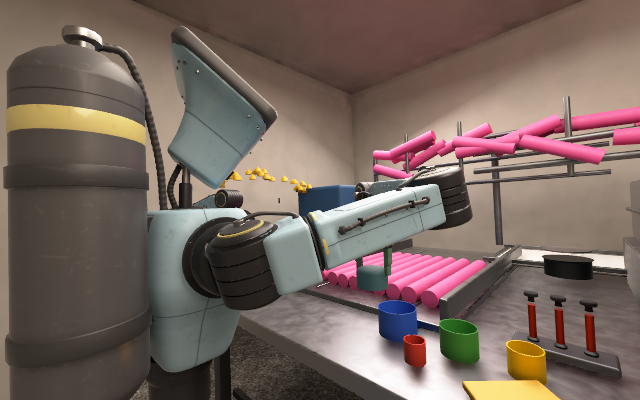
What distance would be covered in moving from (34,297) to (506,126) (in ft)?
11.464

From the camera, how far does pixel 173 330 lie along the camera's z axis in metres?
0.414

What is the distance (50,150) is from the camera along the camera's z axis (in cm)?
30.4

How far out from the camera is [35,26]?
1.802 metres

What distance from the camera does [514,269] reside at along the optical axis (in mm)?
1727

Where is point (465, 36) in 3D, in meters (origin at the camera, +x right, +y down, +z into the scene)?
(1.548, -1.739, 2.859)

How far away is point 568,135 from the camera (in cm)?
186.1

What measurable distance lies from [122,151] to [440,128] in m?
3.498

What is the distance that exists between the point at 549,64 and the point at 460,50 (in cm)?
90.1

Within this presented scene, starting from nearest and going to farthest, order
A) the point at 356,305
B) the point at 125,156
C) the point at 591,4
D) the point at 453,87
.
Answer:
1. the point at 125,156
2. the point at 356,305
3. the point at 591,4
4. the point at 453,87

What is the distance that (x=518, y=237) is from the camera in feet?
9.011

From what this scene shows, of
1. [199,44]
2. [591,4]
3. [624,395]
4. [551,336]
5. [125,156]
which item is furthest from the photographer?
[591,4]

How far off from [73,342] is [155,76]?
102.23 inches

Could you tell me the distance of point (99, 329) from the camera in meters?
0.321

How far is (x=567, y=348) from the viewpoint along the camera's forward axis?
733mm

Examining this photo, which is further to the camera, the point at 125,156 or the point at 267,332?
the point at 267,332

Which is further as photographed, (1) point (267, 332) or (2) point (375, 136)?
(2) point (375, 136)

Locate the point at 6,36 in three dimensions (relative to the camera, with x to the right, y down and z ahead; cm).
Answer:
(-199.3, -103.9, 170.8)

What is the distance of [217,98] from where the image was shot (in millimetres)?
470

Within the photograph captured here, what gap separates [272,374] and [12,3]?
10.061 feet

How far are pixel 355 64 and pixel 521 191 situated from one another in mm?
2346

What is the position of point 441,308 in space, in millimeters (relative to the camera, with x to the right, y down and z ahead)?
(410, 366, 908)
